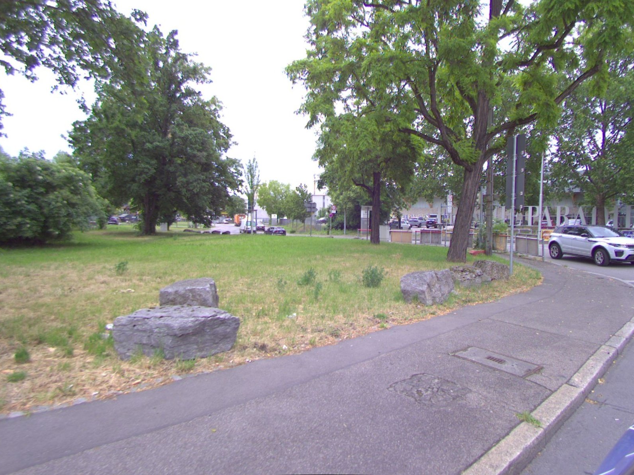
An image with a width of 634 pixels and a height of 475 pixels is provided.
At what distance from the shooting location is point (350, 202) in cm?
4820

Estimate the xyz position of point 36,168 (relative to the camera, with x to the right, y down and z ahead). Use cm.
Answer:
(-1209, -287, 1725)

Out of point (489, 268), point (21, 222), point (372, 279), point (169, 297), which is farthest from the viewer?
point (21, 222)

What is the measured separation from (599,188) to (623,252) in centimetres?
1910

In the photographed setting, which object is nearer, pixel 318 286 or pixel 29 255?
pixel 318 286

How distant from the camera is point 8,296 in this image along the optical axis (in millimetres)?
6690

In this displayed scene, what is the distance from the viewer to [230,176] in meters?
39.1

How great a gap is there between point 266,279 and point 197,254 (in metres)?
6.20

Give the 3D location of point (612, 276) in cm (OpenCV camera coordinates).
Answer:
(921, 116, 1206)

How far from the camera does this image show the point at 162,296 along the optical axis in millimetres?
5517

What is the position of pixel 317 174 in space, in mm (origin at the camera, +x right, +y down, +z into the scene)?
(28, -3557, 22935)

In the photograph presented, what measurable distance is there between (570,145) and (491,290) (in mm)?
28135

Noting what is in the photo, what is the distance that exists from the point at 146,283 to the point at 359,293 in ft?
13.9

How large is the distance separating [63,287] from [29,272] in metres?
2.62

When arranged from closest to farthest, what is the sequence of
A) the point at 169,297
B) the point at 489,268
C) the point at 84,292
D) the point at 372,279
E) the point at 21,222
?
1. the point at 169,297
2. the point at 84,292
3. the point at 372,279
4. the point at 489,268
5. the point at 21,222

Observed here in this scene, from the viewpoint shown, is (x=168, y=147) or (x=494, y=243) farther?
(x=168, y=147)

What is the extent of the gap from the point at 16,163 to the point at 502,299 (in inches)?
785

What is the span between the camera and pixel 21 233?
16.2 m

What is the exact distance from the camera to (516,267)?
1261 centimetres

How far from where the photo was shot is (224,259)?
494 inches

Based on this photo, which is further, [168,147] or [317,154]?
[168,147]

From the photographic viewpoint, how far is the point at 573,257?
18363 millimetres

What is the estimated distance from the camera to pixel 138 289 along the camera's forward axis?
7284 mm
